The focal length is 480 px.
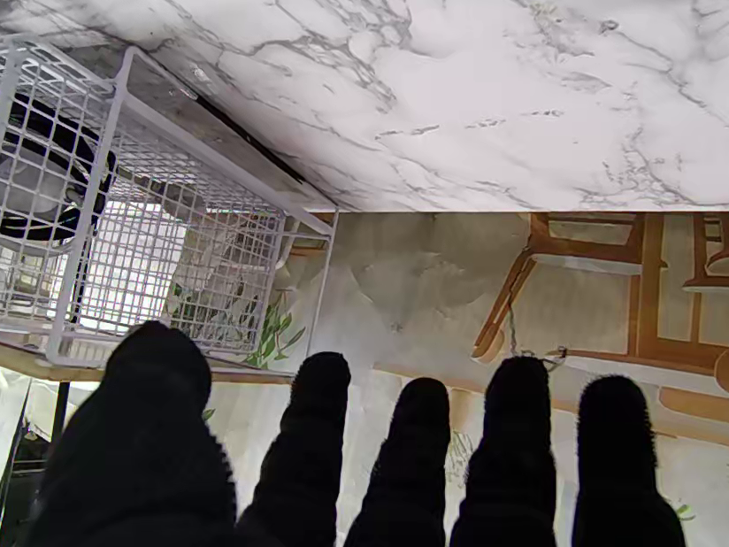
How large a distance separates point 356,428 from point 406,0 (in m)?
0.537

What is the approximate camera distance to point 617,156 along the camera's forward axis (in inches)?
10.94

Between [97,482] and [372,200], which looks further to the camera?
[372,200]

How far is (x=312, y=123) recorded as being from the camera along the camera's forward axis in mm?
323

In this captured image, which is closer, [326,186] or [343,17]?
[343,17]

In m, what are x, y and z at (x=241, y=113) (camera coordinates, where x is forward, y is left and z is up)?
(0.332, 0.081, 0.105)

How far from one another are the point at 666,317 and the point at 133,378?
54.4 cm

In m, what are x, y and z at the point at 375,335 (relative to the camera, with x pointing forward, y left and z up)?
(0.680, -0.016, -0.088)

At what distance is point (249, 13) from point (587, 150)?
0.193m

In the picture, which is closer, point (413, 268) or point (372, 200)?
point (372, 200)

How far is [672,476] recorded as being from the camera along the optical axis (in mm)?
423

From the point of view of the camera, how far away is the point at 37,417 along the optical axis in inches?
53.27

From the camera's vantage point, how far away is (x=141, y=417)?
0.069m

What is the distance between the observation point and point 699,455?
42.0 centimetres

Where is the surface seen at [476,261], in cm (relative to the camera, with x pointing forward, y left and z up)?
(64.2, -14.9, 1.5)

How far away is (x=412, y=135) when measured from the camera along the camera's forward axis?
0.310 m

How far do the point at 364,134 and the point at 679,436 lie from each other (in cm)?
39.9

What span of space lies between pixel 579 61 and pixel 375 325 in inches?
20.18

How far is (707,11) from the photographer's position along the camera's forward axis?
168 millimetres

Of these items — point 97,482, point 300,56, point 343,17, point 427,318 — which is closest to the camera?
point 97,482

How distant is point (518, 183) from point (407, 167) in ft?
0.266

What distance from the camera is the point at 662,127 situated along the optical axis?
0.241 meters

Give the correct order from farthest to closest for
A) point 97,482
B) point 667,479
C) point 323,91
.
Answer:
point 667,479 → point 323,91 → point 97,482
